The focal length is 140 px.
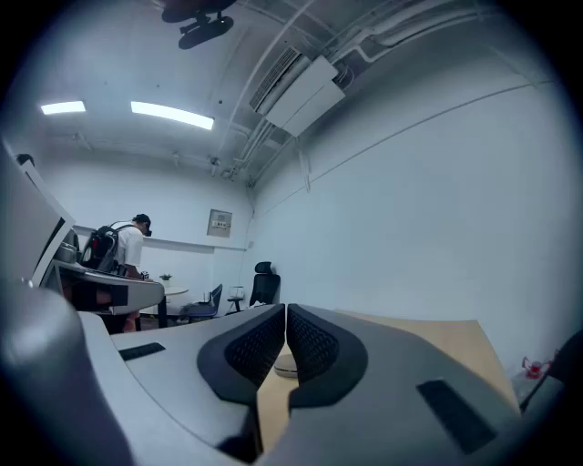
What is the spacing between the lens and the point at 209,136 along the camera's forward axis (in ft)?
5.830

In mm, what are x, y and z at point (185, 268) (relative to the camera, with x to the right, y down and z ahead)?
(-1807, 567, 2037)

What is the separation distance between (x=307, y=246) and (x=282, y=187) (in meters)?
1.096

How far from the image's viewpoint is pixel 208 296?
2175 mm

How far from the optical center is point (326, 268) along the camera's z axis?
1.220 m

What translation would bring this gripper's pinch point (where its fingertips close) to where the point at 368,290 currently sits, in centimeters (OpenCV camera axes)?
(57.5, 33.9, 76.8)

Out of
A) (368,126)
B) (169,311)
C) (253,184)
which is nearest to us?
(368,126)

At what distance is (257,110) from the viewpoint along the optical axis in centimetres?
127.4

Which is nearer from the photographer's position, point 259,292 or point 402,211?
point 402,211

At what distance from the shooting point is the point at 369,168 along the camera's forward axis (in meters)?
0.983

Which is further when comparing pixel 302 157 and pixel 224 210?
pixel 224 210

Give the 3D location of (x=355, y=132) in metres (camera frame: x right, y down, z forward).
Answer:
(0.657, -1.032, 1.098)

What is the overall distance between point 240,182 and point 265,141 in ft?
4.034

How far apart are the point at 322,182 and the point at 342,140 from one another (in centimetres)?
50.8

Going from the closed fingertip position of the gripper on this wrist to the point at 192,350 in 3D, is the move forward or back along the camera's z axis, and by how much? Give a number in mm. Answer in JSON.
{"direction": "back", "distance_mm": 60}

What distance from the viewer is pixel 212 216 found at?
8.013ft

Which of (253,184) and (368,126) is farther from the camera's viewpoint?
(253,184)

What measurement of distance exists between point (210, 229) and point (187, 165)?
142.1 cm

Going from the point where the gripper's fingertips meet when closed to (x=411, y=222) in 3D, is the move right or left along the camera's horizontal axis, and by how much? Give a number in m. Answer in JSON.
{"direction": "right", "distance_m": 0.781}

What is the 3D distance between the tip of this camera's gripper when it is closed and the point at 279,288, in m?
1.789

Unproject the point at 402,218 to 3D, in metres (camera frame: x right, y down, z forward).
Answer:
(0.744, -0.116, 0.758)

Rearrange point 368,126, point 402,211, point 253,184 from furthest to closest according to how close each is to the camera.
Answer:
point 253,184 → point 368,126 → point 402,211

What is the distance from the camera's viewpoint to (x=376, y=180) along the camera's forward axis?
0.928 m

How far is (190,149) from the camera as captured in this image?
1.927 meters

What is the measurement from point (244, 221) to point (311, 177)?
178.5cm

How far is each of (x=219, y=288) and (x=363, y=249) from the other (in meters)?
1.827

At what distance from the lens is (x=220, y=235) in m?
2.492
